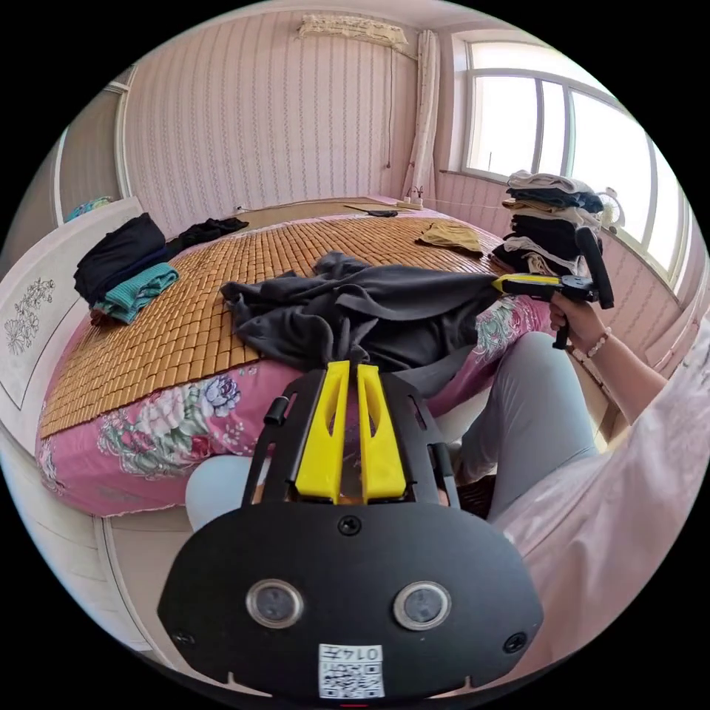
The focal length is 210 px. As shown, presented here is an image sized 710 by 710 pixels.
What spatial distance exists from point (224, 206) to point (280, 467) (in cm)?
212.8

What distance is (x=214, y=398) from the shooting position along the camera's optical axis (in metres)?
0.232

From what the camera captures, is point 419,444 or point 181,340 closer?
point 419,444

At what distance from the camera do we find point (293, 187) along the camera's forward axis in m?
1.403

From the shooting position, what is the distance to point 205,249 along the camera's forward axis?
676 mm

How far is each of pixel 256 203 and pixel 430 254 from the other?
173.0cm

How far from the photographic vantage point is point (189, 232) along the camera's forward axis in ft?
2.485

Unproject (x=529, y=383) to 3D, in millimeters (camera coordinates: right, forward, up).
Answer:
(324, 308, -40)

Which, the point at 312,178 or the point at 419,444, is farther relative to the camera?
the point at 312,178

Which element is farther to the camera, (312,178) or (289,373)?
(312,178)

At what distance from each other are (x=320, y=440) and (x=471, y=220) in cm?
211.9

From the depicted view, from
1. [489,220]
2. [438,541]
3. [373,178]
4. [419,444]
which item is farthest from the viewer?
[373,178]

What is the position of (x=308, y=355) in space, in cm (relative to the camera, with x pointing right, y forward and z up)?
(-6.3, 26.7, 0.9)

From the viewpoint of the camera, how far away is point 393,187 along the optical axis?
170.5 cm

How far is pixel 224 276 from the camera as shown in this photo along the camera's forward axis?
46.6 centimetres

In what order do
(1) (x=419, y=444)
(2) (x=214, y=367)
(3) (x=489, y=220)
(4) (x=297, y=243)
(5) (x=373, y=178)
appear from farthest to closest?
(5) (x=373, y=178), (3) (x=489, y=220), (4) (x=297, y=243), (2) (x=214, y=367), (1) (x=419, y=444)

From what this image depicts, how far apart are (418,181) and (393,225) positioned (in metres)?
1.367

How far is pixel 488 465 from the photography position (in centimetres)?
45.3

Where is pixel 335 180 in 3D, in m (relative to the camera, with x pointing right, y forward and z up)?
(-0.200, 1.491, 1.680)

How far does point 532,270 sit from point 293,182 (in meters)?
1.935

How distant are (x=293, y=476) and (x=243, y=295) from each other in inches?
14.22

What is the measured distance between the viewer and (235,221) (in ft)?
2.890

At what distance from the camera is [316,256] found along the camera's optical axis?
53.9 cm
